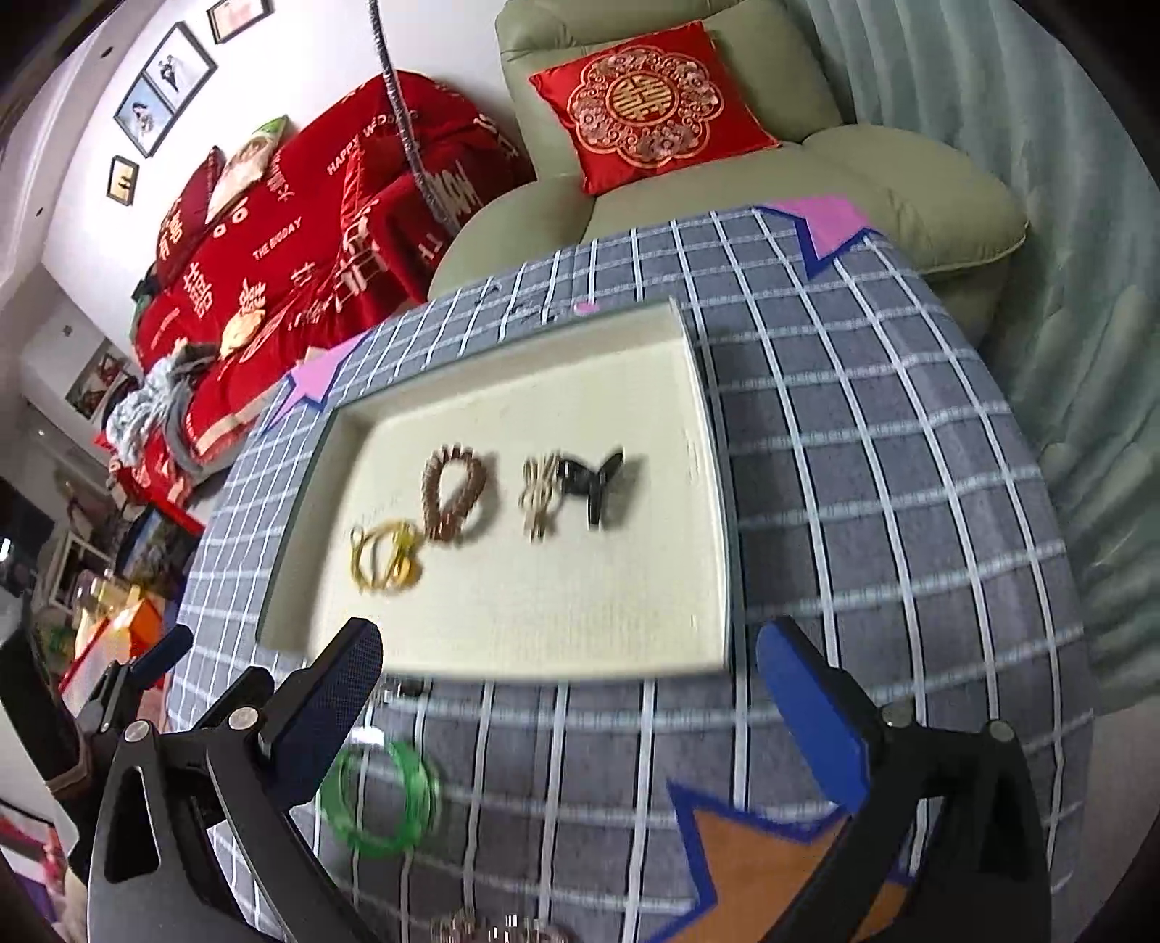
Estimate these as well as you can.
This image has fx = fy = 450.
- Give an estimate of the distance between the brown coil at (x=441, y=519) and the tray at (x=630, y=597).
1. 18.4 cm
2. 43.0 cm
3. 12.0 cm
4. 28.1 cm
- 3
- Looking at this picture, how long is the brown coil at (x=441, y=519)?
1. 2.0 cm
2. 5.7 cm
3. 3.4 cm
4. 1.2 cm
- 2
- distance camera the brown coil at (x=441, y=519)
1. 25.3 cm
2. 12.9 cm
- 1
